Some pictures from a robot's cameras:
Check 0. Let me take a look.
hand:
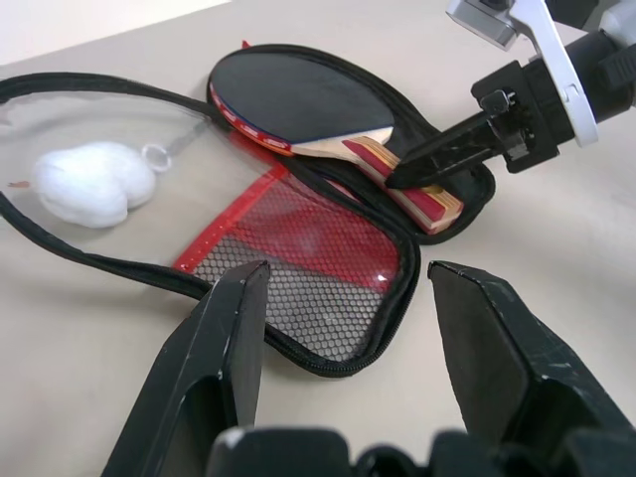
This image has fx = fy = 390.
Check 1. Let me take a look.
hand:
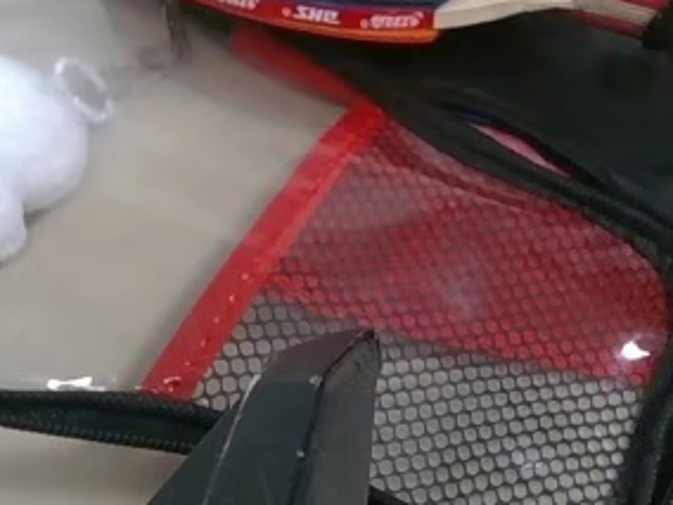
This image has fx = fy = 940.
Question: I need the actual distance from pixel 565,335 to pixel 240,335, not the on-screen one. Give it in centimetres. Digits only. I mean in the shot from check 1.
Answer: 7.6

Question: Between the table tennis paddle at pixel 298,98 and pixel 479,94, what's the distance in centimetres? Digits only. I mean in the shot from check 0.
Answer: 14.2

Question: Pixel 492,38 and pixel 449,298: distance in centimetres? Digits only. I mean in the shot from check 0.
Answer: 18.6

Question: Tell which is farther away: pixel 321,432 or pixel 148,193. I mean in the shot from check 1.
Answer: pixel 148,193

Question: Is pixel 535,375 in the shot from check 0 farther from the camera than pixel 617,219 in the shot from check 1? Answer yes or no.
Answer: no

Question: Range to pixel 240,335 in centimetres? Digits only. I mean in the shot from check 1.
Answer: 21.6

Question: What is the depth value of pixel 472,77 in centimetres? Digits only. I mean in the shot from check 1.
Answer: 28.3

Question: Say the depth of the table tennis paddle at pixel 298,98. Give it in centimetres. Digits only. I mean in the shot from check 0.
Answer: 30.8

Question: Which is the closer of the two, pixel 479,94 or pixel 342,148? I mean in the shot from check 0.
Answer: pixel 479,94

